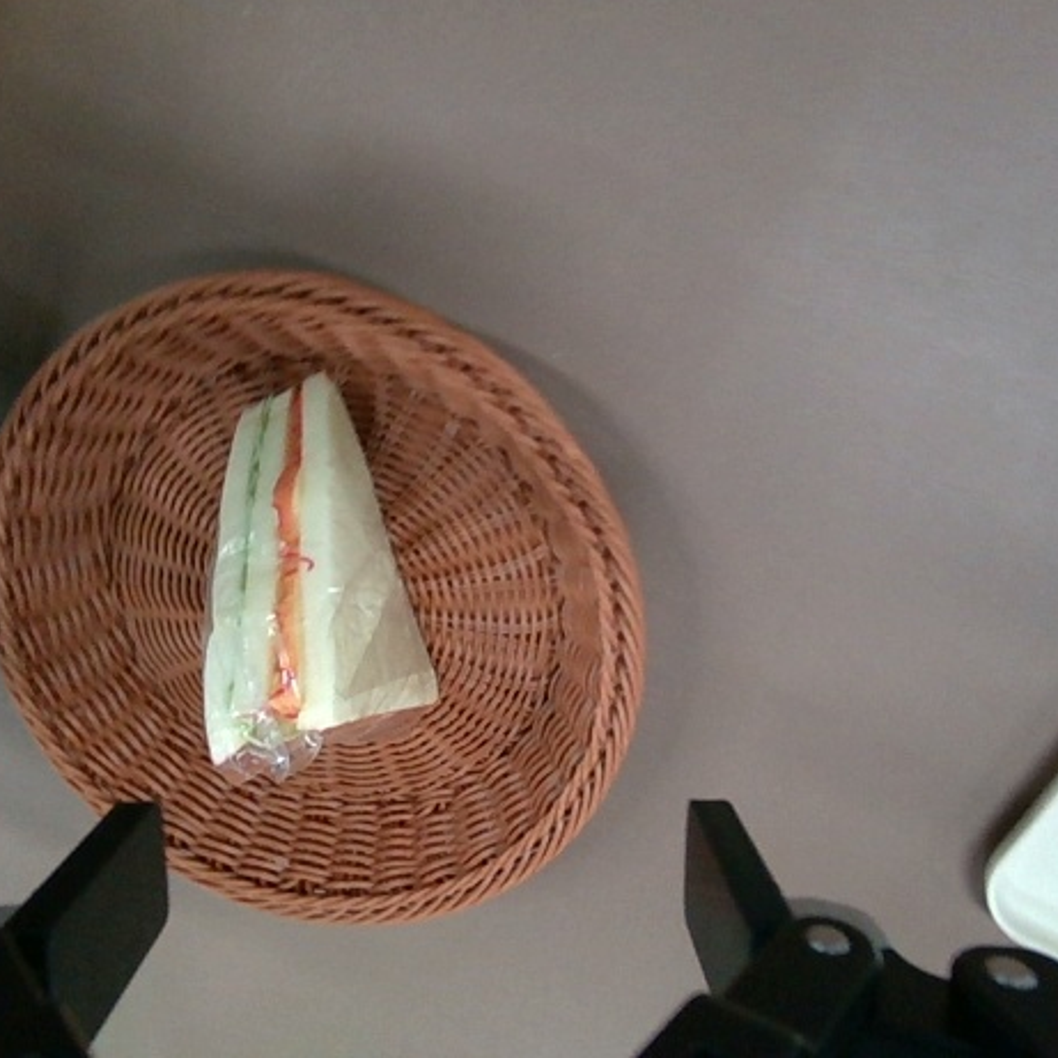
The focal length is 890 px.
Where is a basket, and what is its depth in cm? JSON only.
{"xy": [540, 712], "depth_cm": 41.1}
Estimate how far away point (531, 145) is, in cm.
34.9
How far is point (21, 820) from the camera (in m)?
0.500
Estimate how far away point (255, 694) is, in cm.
29.9
